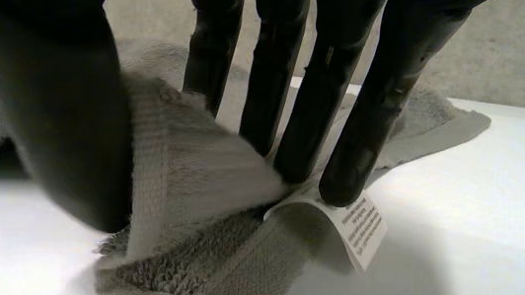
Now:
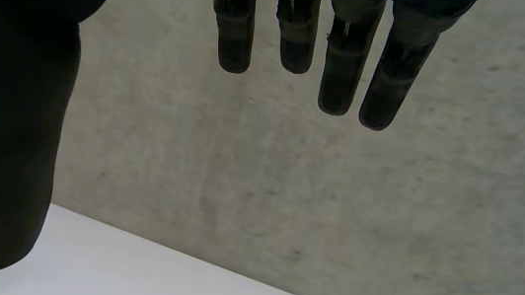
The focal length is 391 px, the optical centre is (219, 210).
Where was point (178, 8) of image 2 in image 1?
out of view
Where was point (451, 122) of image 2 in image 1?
out of view
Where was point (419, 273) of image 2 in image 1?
out of view
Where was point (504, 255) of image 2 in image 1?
out of view
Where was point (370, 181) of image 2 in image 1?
out of view
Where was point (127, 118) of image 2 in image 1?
out of view
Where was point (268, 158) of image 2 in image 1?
out of view
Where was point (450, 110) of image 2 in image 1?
out of view
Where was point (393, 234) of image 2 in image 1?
out of view
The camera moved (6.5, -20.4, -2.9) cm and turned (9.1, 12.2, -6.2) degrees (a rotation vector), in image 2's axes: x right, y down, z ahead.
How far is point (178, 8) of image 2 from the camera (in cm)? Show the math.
Same point in image 1: out of view, so can't triangulate
Depth ≈ 69.2 cm
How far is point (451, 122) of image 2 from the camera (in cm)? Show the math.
Same point in image 1: out of view, so can't triangulate
Depth ≈ 59.0 cm
